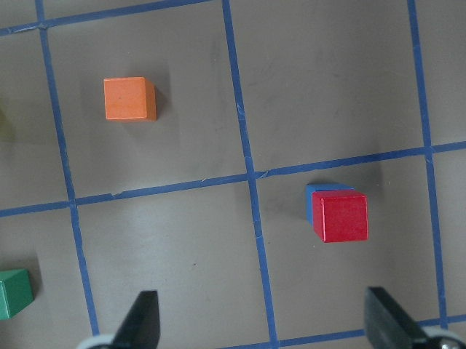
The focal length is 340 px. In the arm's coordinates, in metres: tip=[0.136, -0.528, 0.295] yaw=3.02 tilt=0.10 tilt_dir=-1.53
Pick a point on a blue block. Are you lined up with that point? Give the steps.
Blue block: at (311, 188)
Going straight down, the gripper lands at: (248, 213)
Error right in the image ≈ 0.080 m
Error up in the image ≈ 0.034 m
Image right, in the arm's axes = (cos(yaw), sin(yaw)) = (cos(3.02), sin(3.02)) = (-0.993, 0.121)
Image up, in the arm's axes = (-sin(yaw), cos(yaw)) = (-0.121, -0.993)
Move = error right × image right + error up × image up = 0.080 × (-0.993, 0.121) + 0.034 × (-0.121, -0.993) = (-0.084, -0.024) m
Target = tip + move = (0.136, -0.528) + (-0.084, -0.024) = (0.052, -0.552) m
Length of the move = √((-0.084)² + (-0.024)²) = 0.087 m
Lined up (within 0.02 m)? 0.087 ≥ 0.02, so no
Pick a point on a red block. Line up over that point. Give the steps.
Red block: at (338, 210)
Going straight down, the gripper lands at: (248, 213)
Error right in the image ≈ 0.094 m
Error up in the image ≈ 0.015 m
Image right, in the arm's axes = (cos(yaw), sin(yaw)) = (cos(3.02), sin(3.02)) = (-0.993, 0.121)
Image up, in the arm's axes = (-sin(yaw), cos(yaw)) = (-0.121, -0.993)
Move = error right × image right + error up × image up = 0.094 × (-0.993, 0.121) + 0.015 × (-0.121, -0.993) = (-0.095, -0.004) m
Target = tip + move = (0.136, -0.528) + (-0.095, -0.004) = (0.041, -0.532) m
Length of the move = √((-0.095)² + (-0.004)²) = 0.095 m
Already lined up (within 0.02 m)? 0.095 ≥ 0.02, so no
